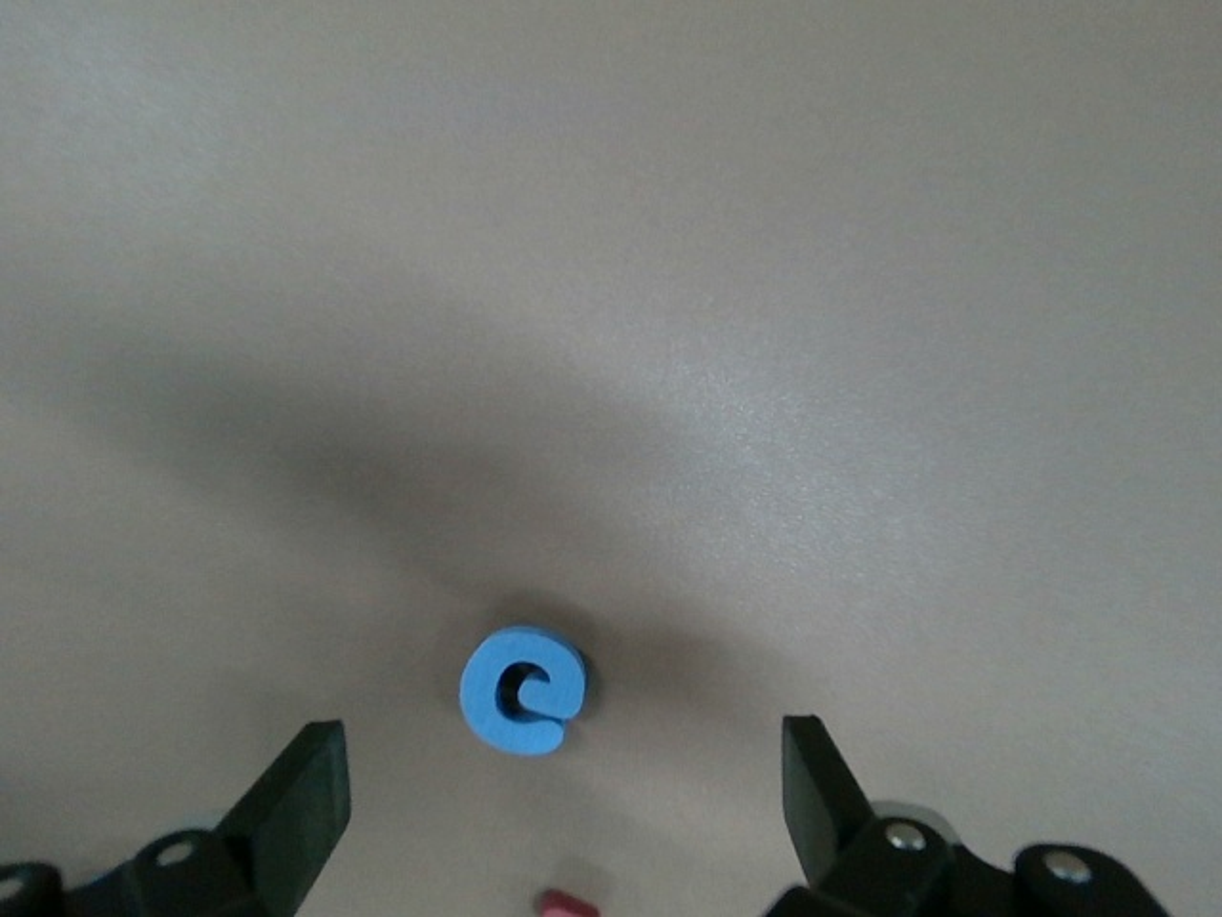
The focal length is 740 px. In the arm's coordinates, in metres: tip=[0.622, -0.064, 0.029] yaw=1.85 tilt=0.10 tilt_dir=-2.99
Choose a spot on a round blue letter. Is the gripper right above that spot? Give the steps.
Round blue letter: pixel (522, 694)
Where the gripper would land: (570, 691)
Error right in the image ≈ -0.013 m
Error up in the image ≈ -0.001 m
Image right, in the arm's axes = (cos(yaw), sin(yaw)) = (cos(1.85), sin(1.85)) = (-0.276, 0.961)
Image up, in the arm's axes = (-sin(yaw), cos(yaw)) = (-0.961, -0.276)
Move = error right × image right + error up × image up = -0.013 × (-0.276, 0.961) + (-0.001) × (-0.961, -0.276) = (0.005, -0.012) m
New position = tip + move = (0.622, -0.064) + (0.005, -0.012) = (0.627, -0.076) m
Distance to move = √(0.005² + (-0.012)²) = 0.013 m
Lined up (within 0.02 m)? 0.013 < 0.02, so yes
